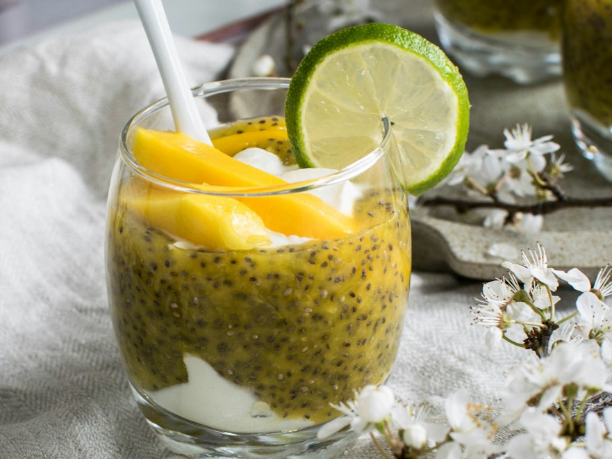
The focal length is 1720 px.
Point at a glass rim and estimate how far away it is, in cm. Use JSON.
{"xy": [242, 192], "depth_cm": 42.9}
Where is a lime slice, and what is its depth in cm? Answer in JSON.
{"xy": [374, 94], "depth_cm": 46.9}
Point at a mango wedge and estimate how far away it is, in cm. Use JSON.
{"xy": [238, 175], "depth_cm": 44.1}
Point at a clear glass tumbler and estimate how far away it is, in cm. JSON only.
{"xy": [253, 286], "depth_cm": 43.3}
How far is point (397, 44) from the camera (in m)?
0.462
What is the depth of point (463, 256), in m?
0.560
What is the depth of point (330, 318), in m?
0.445
